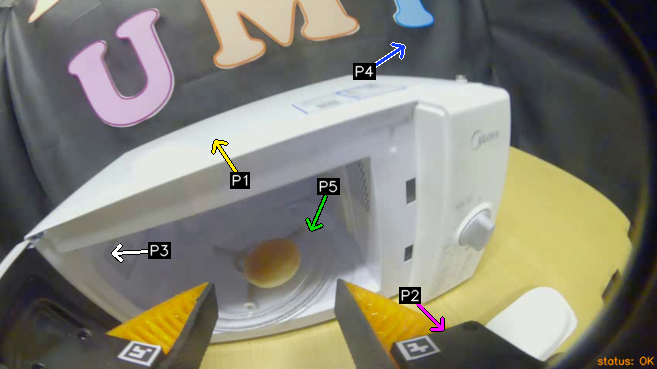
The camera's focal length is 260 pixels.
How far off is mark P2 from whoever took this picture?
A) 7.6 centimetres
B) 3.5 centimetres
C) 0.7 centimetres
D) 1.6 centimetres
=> A
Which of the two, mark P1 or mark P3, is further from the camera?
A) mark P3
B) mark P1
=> A
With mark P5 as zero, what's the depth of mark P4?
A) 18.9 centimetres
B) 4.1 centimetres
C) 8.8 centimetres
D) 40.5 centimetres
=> A
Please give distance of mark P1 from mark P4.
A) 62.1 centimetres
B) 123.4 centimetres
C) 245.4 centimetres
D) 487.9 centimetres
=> A
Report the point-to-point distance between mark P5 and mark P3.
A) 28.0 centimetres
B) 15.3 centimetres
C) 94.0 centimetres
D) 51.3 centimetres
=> A
